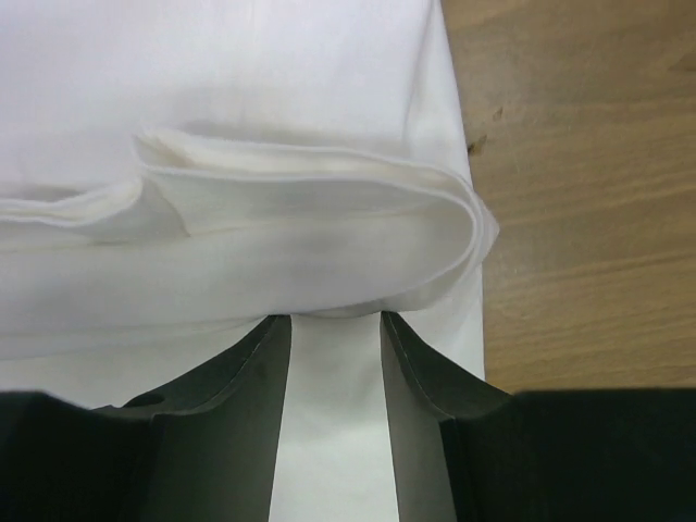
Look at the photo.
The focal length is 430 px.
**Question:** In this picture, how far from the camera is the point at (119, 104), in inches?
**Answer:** 5.6

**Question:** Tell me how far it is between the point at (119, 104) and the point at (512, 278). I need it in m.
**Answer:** 0.163

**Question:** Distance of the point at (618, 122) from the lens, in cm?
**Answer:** 16.1

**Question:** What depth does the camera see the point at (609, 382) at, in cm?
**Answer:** 19.6

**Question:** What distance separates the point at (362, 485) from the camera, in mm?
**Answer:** 195

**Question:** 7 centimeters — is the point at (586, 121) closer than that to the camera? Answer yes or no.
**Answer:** no

